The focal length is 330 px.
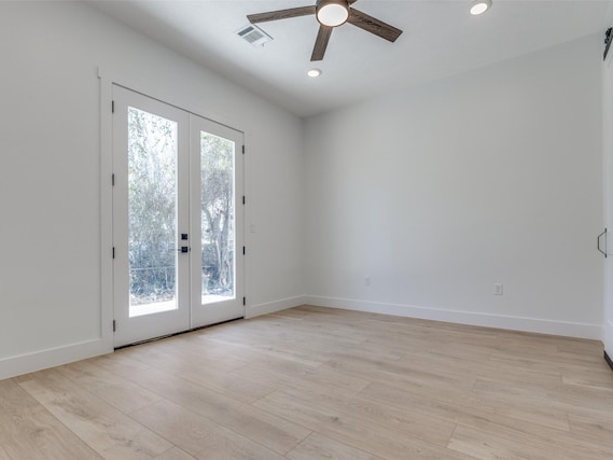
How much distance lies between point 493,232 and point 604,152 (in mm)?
1231

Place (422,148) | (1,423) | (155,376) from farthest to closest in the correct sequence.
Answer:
(422,148), (155,376), (1,423)

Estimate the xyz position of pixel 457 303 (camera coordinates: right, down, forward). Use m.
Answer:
(1.85, 0.89, 3.90)

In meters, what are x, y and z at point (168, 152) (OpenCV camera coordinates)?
(-1.47, -0.83, 3.57)

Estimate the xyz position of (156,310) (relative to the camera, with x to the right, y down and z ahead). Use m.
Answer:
(-1.53, 0.83, 3.42)

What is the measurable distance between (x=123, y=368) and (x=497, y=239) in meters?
3.90

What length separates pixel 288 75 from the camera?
407 cm

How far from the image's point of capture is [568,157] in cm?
324

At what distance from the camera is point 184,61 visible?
147 inches

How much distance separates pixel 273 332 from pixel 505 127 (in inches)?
138

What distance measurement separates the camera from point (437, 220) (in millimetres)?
4059

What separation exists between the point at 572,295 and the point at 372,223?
7.89ft

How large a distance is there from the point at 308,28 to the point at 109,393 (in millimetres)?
3401

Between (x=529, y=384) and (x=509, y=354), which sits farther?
(x=509, y=354)

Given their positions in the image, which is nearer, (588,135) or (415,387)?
(415,387)

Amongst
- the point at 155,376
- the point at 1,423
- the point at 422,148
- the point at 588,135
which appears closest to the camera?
the point at 1,423

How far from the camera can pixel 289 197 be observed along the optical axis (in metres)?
5.19

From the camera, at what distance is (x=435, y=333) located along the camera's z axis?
3.47 m

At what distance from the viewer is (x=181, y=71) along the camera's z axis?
12.2 feet

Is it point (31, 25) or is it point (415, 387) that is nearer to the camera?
point (415, 387)

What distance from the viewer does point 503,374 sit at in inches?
93.1

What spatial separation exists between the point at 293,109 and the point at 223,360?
384 centimetres

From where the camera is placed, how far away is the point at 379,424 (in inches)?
68.8
